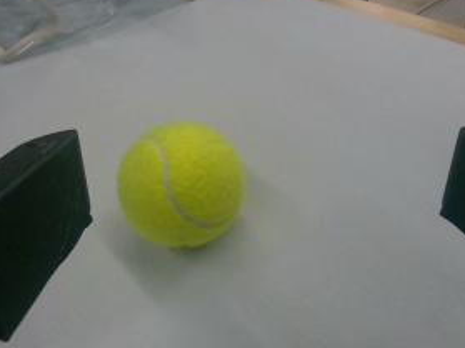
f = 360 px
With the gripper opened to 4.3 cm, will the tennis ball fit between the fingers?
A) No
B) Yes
A
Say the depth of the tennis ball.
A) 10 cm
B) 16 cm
B
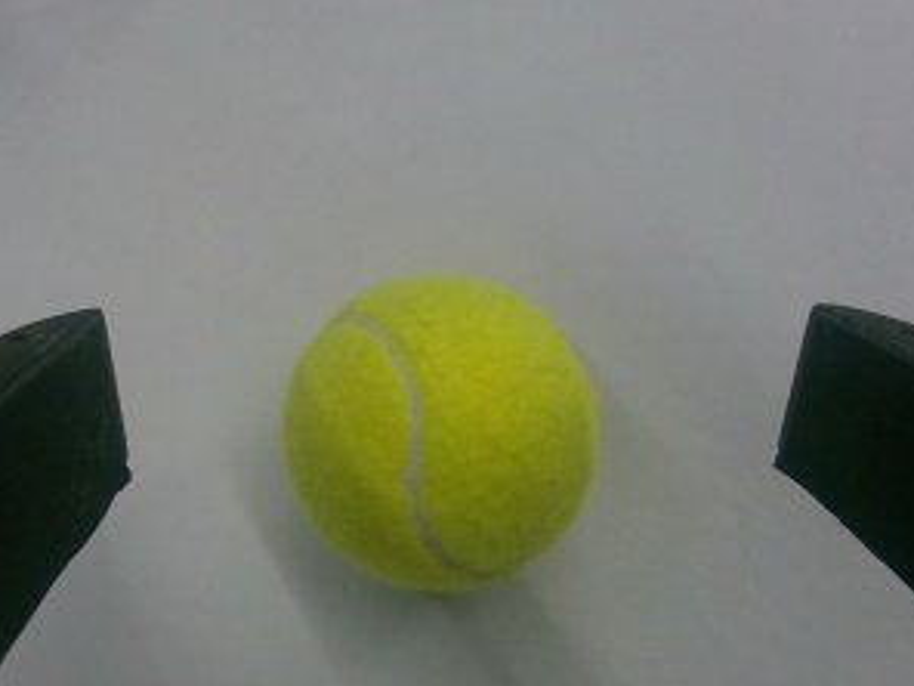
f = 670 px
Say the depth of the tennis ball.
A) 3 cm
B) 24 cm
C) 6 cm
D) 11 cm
D
